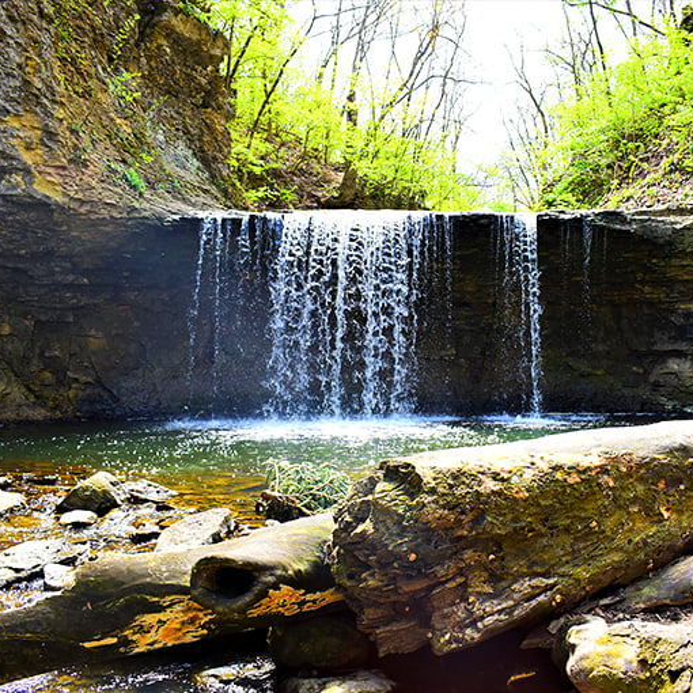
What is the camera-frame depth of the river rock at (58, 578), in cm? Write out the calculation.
Opposite edges: (43, 577), (74, 577)
Physical size across the line of sight ≈ 17.0 cm
Size in pixels = 74 - 43 = 31 px
Focal length ≈ 520 px
Depth = focal length × physical size / size in pixels = 520 × 17.0 / 31 = 285.2 cm
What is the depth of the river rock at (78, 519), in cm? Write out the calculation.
Opposite edges: (59, 518), (97, 518)
Physical size across the line of sight ≈ 28.6 cm
Size in pixels = 97 - 59 = 38 px
Depth = focal length × physical size / size in pixels = 520 × 28.6 / 38 = 391.4 cm
